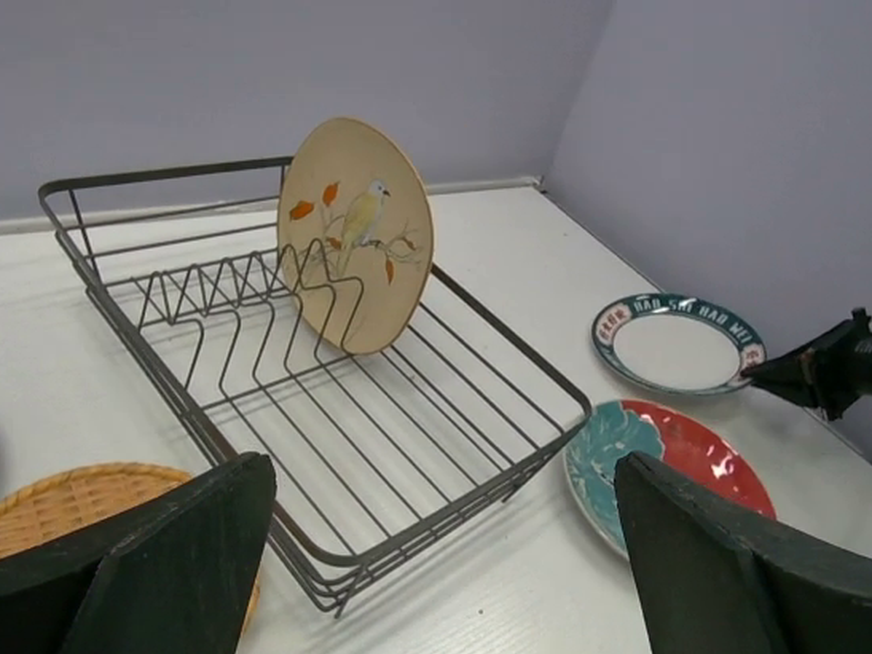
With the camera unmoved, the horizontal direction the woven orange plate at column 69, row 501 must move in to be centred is right.
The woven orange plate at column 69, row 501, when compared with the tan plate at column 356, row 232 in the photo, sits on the left.
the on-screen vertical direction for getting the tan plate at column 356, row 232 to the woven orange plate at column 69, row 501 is down
